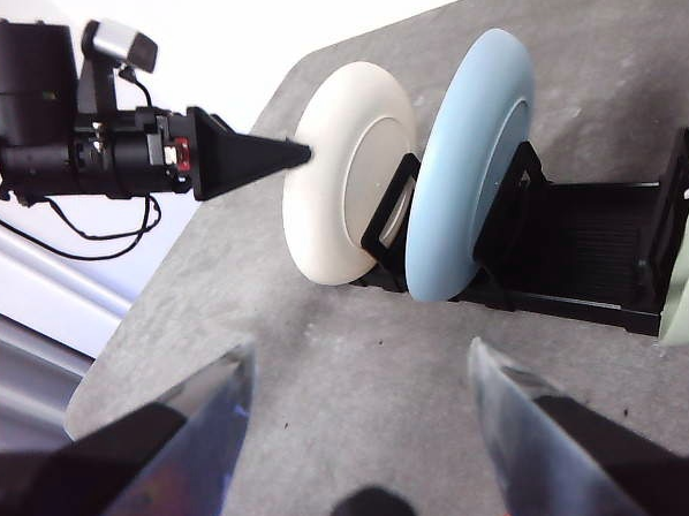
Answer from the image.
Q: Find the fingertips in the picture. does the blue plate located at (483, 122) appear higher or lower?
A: The blue plate located at (483, 122) is higher in the picture.
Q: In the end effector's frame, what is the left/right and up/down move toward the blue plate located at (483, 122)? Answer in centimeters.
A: Move 6.8 cm to the right and 3.5 cm up.
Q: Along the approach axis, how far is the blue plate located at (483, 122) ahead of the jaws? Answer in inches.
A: I'd say 7.5 in.
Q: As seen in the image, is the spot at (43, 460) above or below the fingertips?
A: The spot at (43, 460) appears below the fingertips in the image.
